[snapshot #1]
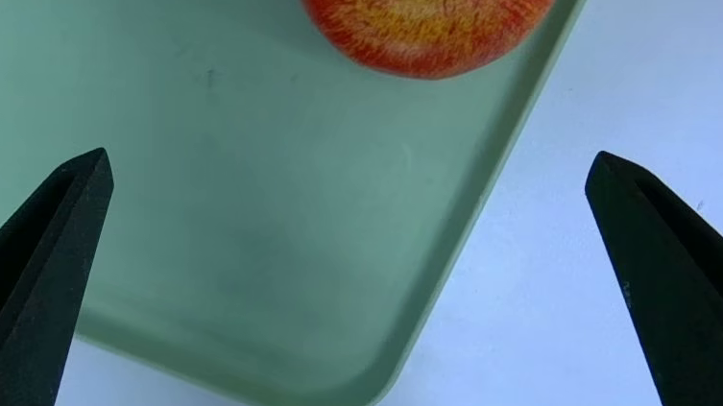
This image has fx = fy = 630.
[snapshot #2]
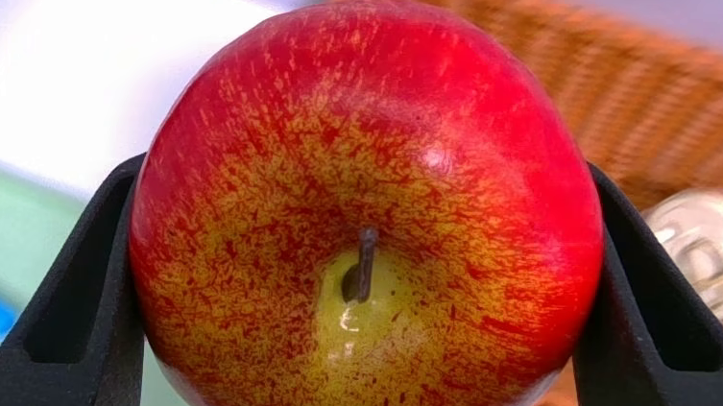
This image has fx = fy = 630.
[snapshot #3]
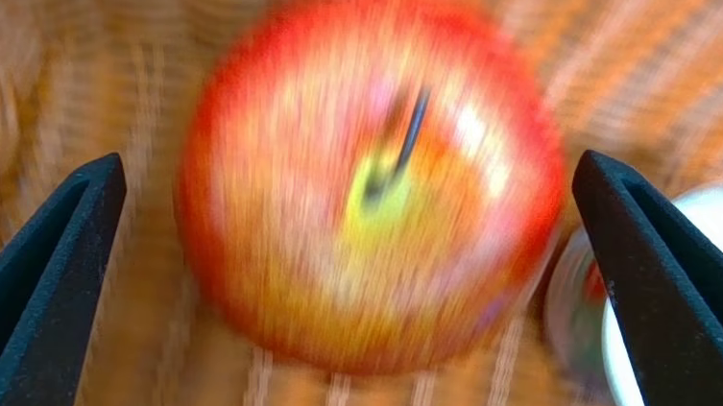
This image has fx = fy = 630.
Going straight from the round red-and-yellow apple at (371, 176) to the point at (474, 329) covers 4 centimetres.
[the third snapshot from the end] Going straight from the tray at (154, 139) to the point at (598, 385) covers 20 centimetres.
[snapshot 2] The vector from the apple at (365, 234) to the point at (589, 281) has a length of 3 centimetres.
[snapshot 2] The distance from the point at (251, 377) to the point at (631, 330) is 5 centimetres.
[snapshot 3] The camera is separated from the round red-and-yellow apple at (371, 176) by 11 centimetres.
